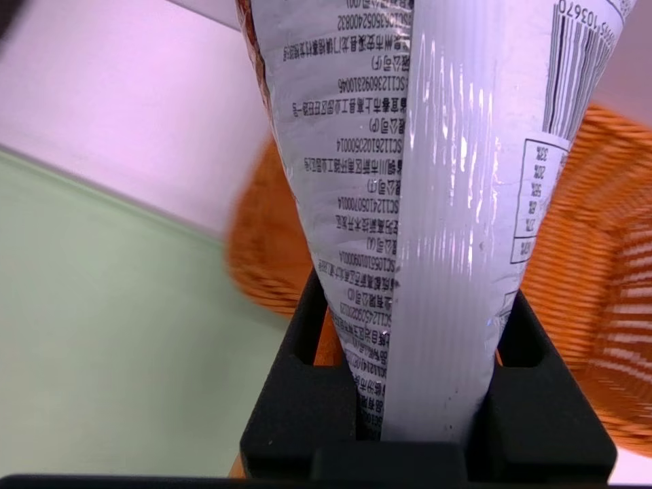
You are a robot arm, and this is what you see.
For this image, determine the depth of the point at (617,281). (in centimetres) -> 31 centimetres
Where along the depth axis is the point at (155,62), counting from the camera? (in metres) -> 0.35 metres
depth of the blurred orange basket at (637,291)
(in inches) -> 12 inches
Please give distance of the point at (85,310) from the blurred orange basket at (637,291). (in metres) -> 0.38 metres
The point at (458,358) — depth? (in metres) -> 0.07 metres
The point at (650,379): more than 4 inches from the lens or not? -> yep
